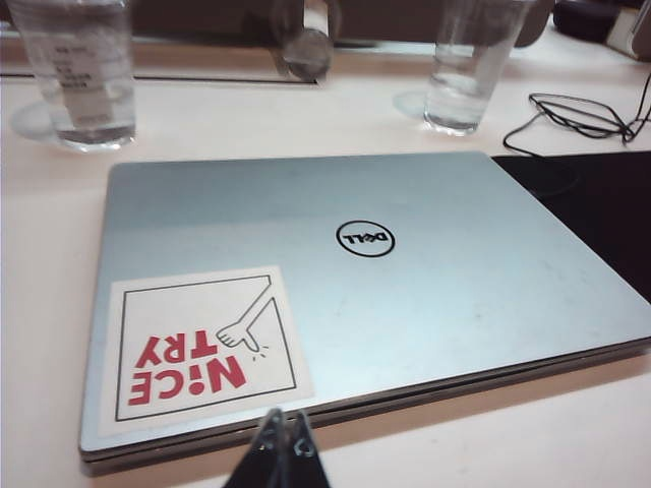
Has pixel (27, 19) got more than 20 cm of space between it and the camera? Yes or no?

yes

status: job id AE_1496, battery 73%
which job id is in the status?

AE_1496

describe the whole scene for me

A closed silver Dell laptop lies on a light tabletop with a white sticker showing red lettering and a thumbs-down style hand. Two clear cups stand behind it, and a thin black cable is looped near a flat black item on the right. The dark tips of the gripper show at the bottom edge.

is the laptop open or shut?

shut

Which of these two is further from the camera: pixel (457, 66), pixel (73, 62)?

Probably pixel (457, 66).

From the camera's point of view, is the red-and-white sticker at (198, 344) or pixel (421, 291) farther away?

The more distant is pixel (421, 291).

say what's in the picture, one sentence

A silver Dell laptop with a "Nice Try" sticker lies on a pale table, with two clear cups behind it.

